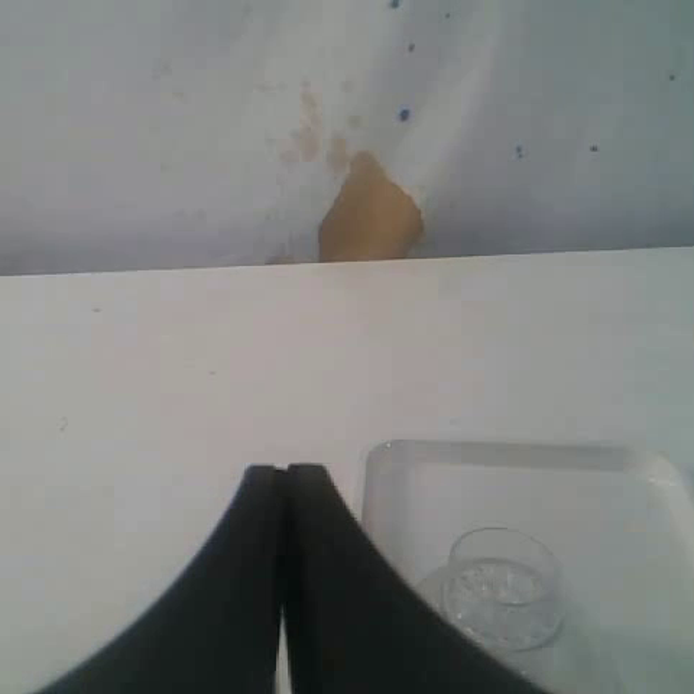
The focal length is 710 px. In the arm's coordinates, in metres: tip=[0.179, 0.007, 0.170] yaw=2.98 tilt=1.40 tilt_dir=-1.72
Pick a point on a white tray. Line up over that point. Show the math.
White tray: pixel (649, 586)
Going straight down, the gripper lands: below the image
Offset right in the image ≈ 0.162 m
Offset up in the image ≈ 0.140 m
Image right, in the arm's axes = (cos(yaw), sin(yaw)) = (cos(2.98), sin(2.98)) = (-0.987, 0.161)
Image up, in the arm's axes = (-sin(yaw), cos(yaw)) = (-0.161, -0.987)
Move = offset right × image right + offset up × image up = 0.162 × (-0.987, 0.161) + 0.140 × (-0.161, -0.987) = (-0.182, -0.112) m
New position = tip + move = (0.179, 0.007) + (-0.182, -0.112) = (-0.003, -0.105) m
Distance to move = √((-0.182)² + (-0.112)²) = 0.214 m
Lined up before the move (within 0.02 m)? 0.214 ≥ 0.02, so no
